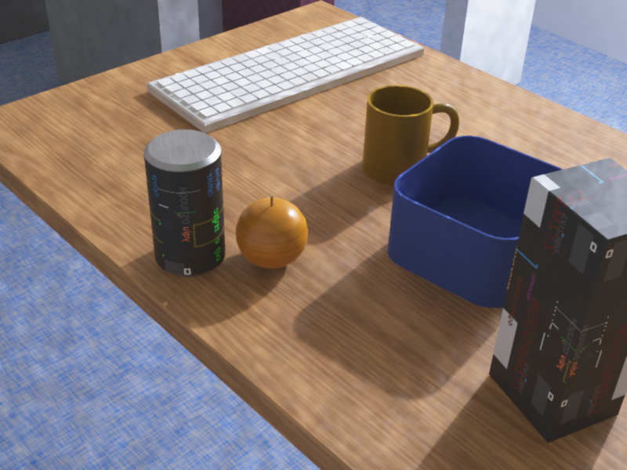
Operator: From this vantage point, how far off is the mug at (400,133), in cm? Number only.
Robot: 87.6
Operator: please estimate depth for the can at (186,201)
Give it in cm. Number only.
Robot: 72.9
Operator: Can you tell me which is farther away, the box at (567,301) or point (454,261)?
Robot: point (454,261)
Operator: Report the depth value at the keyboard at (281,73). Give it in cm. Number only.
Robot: 108.4
